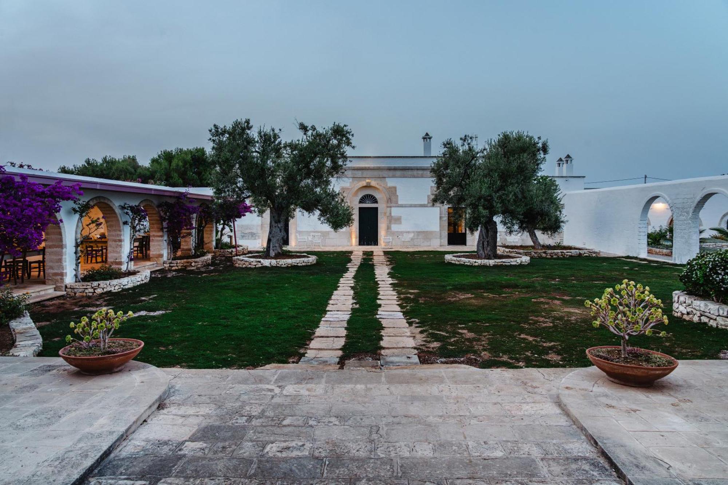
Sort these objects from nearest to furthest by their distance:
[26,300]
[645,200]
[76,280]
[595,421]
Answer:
[595,421] < [26,300] < [76,280] < [645,200]

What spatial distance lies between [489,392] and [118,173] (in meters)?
30.9

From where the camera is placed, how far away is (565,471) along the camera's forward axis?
2.40 meters

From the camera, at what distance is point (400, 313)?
712cm

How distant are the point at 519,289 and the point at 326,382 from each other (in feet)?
22.0

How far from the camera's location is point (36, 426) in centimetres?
279

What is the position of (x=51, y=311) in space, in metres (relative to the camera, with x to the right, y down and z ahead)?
(-5.47, 1.22, 7.21)

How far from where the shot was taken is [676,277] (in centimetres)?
1091

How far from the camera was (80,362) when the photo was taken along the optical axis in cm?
367

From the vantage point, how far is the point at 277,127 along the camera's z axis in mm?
13758

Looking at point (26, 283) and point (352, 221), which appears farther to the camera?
point (352, 221)

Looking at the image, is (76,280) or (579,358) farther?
(76,280)

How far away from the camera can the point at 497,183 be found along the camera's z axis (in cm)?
1300

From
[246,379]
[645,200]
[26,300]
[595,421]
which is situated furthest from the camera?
[645,200]

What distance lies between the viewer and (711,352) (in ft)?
15.7

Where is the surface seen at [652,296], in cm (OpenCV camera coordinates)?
(247, 46, 353)

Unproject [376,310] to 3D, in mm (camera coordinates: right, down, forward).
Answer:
(217, 1216, 7324)

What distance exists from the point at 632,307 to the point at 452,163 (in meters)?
11.1

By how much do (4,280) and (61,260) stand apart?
4.17ft

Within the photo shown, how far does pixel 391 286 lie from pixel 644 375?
22.2ft

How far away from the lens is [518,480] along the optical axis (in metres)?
2.31

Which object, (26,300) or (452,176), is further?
(452,176)

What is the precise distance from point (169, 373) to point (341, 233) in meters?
18.0
